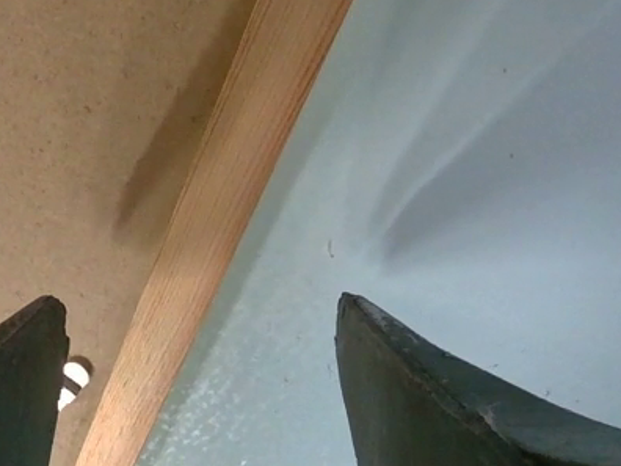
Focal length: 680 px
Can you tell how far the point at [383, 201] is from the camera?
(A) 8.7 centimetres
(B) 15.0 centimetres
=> (B)
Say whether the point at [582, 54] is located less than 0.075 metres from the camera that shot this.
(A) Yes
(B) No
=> (B)
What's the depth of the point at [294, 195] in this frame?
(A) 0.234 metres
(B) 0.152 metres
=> (B)
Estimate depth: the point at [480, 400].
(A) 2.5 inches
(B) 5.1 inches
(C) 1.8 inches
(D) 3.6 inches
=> (D)
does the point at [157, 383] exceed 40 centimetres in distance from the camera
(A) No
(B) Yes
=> (A)
